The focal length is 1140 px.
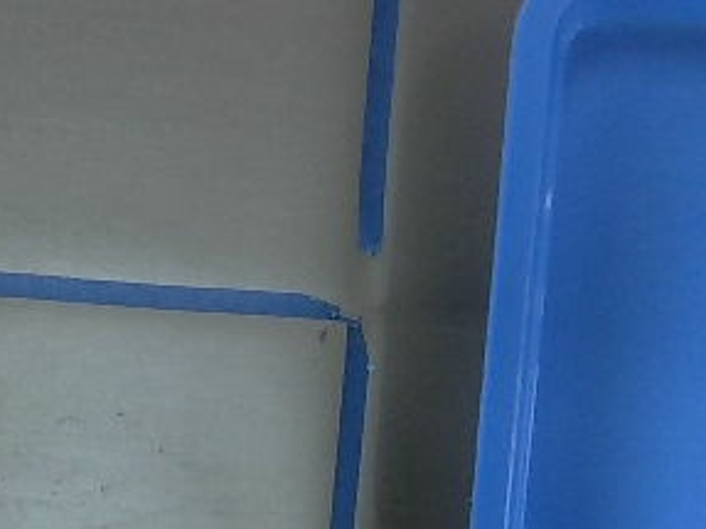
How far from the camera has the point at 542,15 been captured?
432mm

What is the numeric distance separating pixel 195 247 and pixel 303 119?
0.220 ft

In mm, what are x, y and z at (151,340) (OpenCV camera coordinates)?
(-83, 31, 465)

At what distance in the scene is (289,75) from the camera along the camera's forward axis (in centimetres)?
46.2

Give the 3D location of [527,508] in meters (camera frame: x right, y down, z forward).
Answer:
(0.071, 0.100, 0.473)

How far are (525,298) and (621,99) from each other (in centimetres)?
9.0

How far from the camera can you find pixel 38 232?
0.462 meters

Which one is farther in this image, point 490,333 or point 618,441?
point 618,441

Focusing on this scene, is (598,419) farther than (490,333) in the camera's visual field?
Yes

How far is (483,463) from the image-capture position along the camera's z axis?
1.441 feet

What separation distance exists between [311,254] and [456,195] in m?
0.062

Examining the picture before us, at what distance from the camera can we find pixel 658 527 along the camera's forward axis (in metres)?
0.475

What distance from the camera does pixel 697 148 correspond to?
1.533 ft

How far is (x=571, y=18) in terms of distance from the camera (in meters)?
0.449

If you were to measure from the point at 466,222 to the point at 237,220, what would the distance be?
9.1 centimetres

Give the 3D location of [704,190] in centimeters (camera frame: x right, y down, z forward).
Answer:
(13.5, -2.8, 46.8)

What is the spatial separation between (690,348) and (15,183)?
27.9cm

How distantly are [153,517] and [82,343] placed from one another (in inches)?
3.14

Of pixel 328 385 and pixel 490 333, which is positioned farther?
pixel 328 385

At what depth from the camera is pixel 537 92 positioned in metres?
0.434

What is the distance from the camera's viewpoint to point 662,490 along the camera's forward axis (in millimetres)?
474
